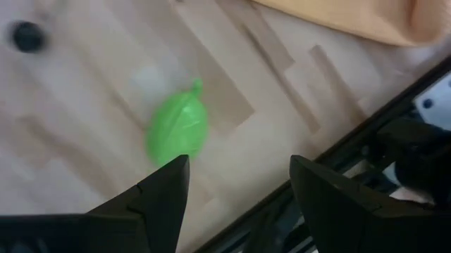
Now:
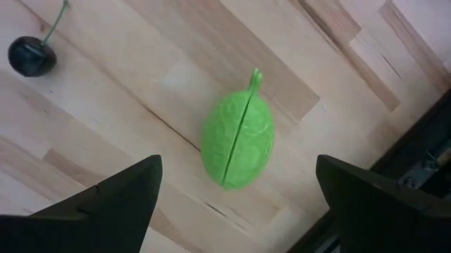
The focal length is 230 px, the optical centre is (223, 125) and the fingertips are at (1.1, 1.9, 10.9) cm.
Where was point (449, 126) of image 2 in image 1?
[354, 152]
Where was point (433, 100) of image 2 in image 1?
[348, 130]
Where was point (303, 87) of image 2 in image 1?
[242, 100]
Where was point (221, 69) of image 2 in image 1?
[178, 74]
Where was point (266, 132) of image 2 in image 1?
[195, 127]
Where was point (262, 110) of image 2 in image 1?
[196, 110]
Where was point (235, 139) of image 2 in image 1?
[169, 128]
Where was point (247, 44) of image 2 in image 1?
[202, 58]
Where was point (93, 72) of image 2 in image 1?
[76, 60]
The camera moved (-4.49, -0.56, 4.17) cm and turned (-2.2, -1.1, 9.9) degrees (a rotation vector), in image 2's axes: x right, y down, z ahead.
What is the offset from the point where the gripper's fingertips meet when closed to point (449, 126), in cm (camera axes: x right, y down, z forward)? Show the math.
Match in image 1: (354, 152)
Lens distortion: small
With the camera's turn undone = (354, 152) rotated by (2.2, 1.1, -9.9) degrees = (362, 120)
Parallax in x = 362 - 449 = -87 px
Pixels from centre = 362 - 223 = 139 px
Depth = (focal length * move right - pixels from centre * move ahead) / parallax = (230 * (-4.49) - 139 * 4.17) / (-87) = (-1032.7 - 579.63) / (-87) = -1612.33 / (-87) = 18.5 cm
Right of the camera: about 18.4 cm
Down from the camera: about 0.1 cm
Offset = (right, down, depth) - fingertips = (18.4, 0.1, 18.5) - (1.1, 1.9, 10.9) = (17.3, -1.8, 7.6) cm
Between the fingers? no
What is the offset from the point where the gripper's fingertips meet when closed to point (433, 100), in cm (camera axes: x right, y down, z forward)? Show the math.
Match in image 1: (348, 130)
Lens distortion: small
With the camera's turn undone = (348, 130) rotated by (2.2, 1.1, -9.9) degrees = (352, 99)
Parallax in x = 352 - 433 = -81 px
Pixels from centre = 352 - 223 = 129 px
Depth = (focal length * move right - pixels from centre * move ahead) / parallax = (230 * (-4.49) - 129 * 4.17) / (-81) = (-1032.7 - 537.93) / (-81) = -1570.63 / (-81) = 19.4 cm
Right of the camera: about 18.0 cm
Down from the camera: about -2.1 cm
Offset = (right, down, depth) - fingertips = (18.0, -2.1, 19.4) - (1.1, 1.9, 10.9) = (16.9, -4.0, 8.5) cm
Between the fingers? no
